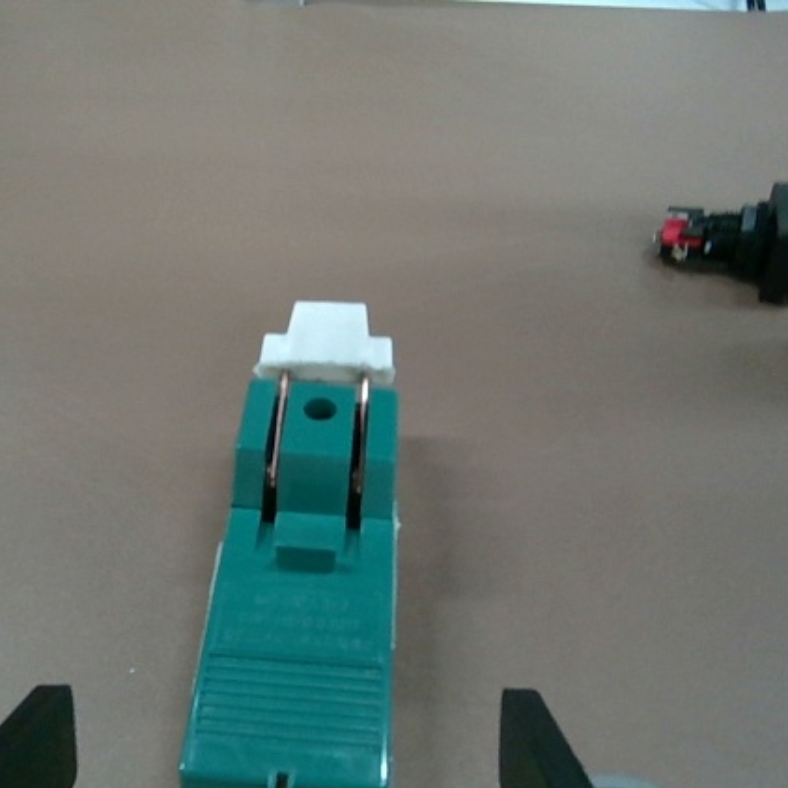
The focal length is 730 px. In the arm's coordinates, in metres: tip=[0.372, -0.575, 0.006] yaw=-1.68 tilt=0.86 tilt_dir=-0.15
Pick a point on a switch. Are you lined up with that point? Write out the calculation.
Switch: pixel (299, 637)
Going straight down, the gripper lands at: (287, 729)
Offset right in the image ~ 0.002 m
Offset up in the image ~ 0.014 m
Image right, in the arm's axes = (cos(yaw), sin(yaw)) = (cos(-1.68), sin(-1.68)) = (-0.109, -0.994)
Image up, in the arm's axes = (-sin(yaw), cos(yaw)) = (0.994, -0.109)
Move = offset right * image right + offset up * image up = 0.002 * (-0.109, -0.994) + 0.014 * (0.994, -0.109) = (0.014, -0.004) m
Target = tip + move = (0.372, -0.575) + (0.014, -0.004) = (0.386, -0.579) m
Distance to move = sqrt(0.014**2 + (-0.004)**2) = 0.015 m
Lined up (within 0.02 m)? 0.015 < 0.02, so yes
